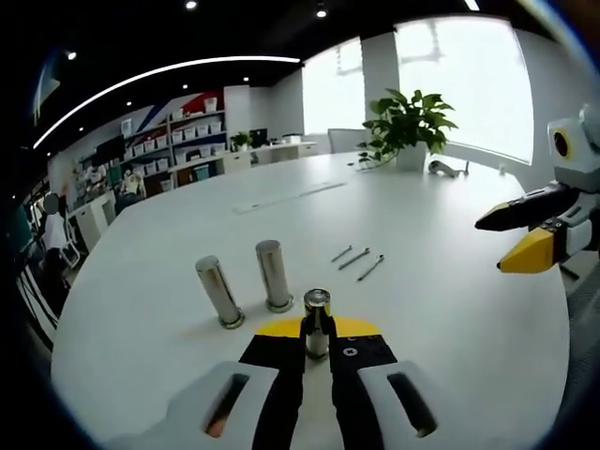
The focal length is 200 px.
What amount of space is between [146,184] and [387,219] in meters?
5.449

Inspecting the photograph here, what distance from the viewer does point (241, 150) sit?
296.5cm

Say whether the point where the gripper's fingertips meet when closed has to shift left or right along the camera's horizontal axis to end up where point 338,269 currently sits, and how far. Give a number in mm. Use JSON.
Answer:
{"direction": "right", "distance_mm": 26}

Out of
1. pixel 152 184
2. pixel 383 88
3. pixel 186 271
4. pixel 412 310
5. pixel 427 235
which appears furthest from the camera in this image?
pixel 152 184

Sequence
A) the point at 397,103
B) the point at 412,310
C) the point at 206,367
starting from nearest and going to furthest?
1. the point at 206,367
2. the point at 412,310
3. the point at 397,103

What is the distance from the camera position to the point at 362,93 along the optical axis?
2.648 meters

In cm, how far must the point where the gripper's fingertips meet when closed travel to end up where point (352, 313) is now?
5.6

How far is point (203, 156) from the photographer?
4103 millimetres

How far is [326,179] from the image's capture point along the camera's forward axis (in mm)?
593

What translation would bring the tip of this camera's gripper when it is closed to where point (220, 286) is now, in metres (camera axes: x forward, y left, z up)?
(0.019, 0.073, 0.016)

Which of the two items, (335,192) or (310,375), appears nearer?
(310,375)

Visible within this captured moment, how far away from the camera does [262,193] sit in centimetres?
50.5

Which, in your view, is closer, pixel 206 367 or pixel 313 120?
pixel 206 367

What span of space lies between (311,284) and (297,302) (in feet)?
0.090

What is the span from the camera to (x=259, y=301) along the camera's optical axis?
178mm

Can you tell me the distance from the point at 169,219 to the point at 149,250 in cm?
15.3

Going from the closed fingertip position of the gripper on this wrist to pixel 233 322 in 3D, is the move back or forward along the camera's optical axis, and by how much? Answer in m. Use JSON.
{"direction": "forward", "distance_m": 0.033}

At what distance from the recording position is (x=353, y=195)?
446 mm

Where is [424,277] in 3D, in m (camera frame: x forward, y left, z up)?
(0.190, -0.123, -0.052)

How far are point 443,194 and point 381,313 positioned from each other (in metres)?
0.443

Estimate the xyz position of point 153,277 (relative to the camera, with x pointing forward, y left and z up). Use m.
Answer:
(0.205, 0.221, -0.066)

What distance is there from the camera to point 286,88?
4.188 m

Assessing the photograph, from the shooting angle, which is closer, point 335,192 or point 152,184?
point 335,192

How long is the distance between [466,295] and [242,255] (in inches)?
10.75

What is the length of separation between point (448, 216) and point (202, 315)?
0.424m

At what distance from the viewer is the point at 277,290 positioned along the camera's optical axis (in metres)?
0.158

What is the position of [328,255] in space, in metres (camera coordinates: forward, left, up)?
(0.242, -0.020, -0.032)
